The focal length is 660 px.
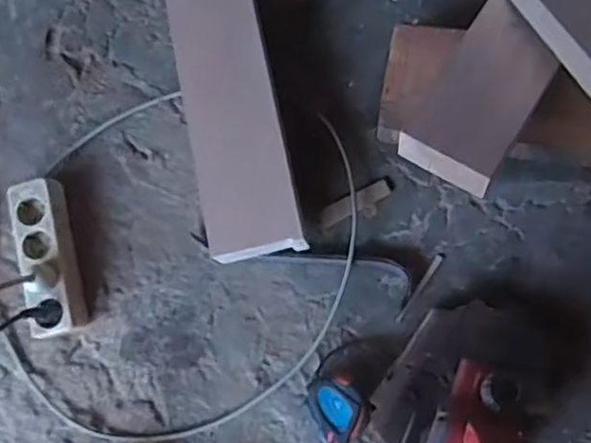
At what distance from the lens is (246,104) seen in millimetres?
847

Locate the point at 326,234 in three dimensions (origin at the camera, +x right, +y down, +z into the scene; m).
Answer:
(0.042, 0.016, 0.875)

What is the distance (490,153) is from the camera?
699 mm

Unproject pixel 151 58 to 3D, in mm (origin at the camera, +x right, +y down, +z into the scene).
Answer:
(-202, -233, 969)

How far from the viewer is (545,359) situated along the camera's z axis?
0.802 metres

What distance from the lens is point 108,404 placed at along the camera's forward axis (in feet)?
2.949

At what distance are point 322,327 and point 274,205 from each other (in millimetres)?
170

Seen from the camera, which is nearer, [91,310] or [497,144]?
[497,144]

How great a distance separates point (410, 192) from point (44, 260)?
47.1 cm

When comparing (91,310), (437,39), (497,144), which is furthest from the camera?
(91,310)

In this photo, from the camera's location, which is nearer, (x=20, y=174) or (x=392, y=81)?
(x=392, y=81)

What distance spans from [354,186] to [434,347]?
23.0 centimetres

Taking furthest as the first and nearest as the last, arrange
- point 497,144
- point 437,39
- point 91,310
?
point 91,310, point 437,39, point 497,144

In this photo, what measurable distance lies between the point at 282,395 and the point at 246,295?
0.134 metres

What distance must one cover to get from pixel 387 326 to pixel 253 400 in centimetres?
19.2

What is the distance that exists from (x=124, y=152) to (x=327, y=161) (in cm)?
27.9

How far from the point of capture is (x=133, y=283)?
2.999 ft

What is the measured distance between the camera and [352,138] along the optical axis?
88.2cm

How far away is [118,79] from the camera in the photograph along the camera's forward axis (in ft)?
3.174

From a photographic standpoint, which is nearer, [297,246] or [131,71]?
[297,246]

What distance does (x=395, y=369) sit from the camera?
32.08 inches

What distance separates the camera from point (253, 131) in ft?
2.757

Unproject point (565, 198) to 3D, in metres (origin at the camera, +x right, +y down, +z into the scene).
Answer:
(0.356, -0.030, 0.835)
